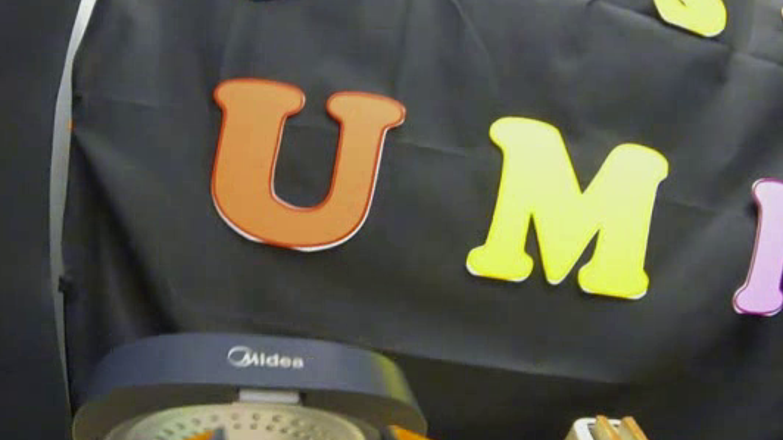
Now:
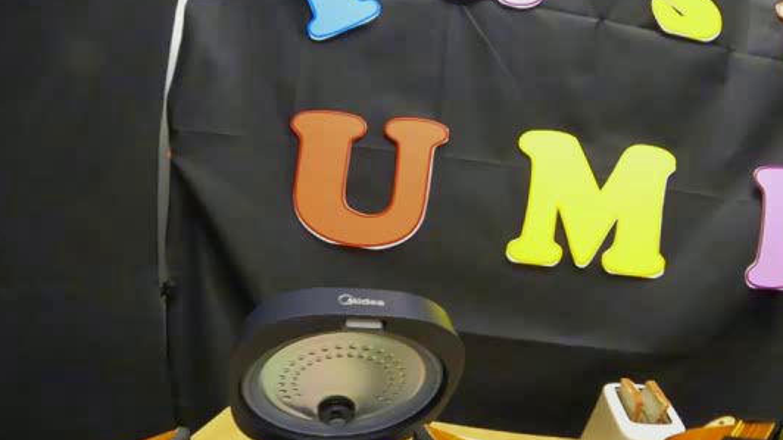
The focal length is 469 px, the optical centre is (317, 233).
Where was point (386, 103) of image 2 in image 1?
[331, 75]
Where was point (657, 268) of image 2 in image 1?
[639, 288]
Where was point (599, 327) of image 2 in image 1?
[569, 353]
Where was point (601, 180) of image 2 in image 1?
[583, 182]
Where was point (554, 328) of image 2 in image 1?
[517, 353]
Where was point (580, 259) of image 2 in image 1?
[553, 274]
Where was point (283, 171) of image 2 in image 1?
[201, 150]
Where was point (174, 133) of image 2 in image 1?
[77, 100]
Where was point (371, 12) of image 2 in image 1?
out of view
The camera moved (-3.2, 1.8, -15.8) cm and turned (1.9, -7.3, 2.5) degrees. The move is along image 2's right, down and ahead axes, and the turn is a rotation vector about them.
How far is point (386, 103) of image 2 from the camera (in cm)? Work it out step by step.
In image 1: (331, 75)
Lens distortion: too large to triangulate
Depth ≈ 89.8 cm
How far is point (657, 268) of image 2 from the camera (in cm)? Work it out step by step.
In image 1: (639, 288)
Lens distortion: too large to triangulate
Depth ≈ 73.4 cm
